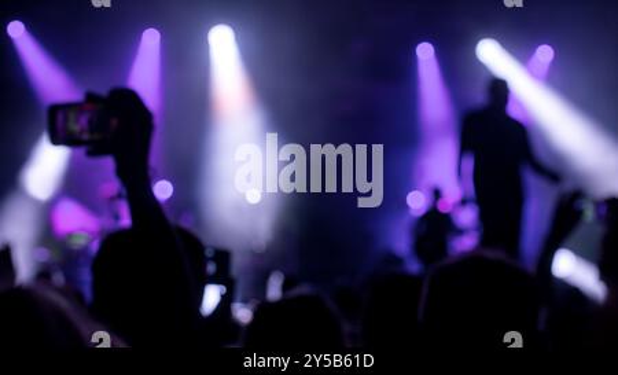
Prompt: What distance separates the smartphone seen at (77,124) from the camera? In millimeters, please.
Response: Maybe 1962mm.

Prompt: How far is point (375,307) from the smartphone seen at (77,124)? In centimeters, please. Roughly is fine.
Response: Approximately 68cm.

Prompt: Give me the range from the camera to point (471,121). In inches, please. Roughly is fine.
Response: It's about 87in away.

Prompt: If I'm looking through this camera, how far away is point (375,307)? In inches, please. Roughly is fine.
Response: Roughly 77in.

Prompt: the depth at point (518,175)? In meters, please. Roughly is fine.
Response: Around 2.20m.

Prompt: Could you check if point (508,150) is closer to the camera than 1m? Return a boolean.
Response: false

